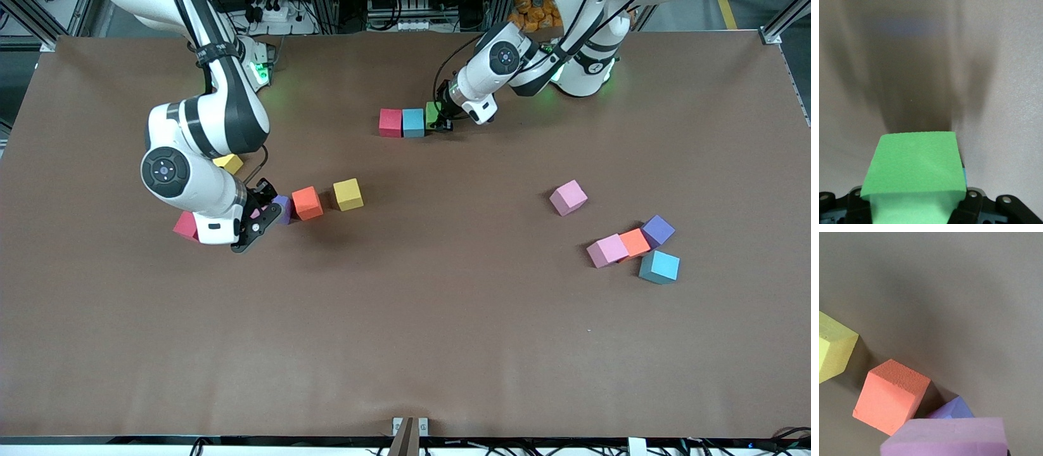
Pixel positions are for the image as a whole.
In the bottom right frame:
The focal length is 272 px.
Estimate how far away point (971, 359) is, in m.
0.332
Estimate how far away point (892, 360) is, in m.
0.346
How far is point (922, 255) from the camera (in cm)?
31.0
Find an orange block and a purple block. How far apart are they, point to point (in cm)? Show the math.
Orange block: at (890, 396), depth ≈ 29.6 cm
Purple block: at (954, 408), depth ≈ 31.5 cm
Gap in the image plane ≈ 7.1 cm
Depth gap = 31.5 − 29.6 = 1.9 cm
Straight-line distance = √(gap in the image plane² + depth gap²) = √(7.1² + 1.9²) = 7.3 cm
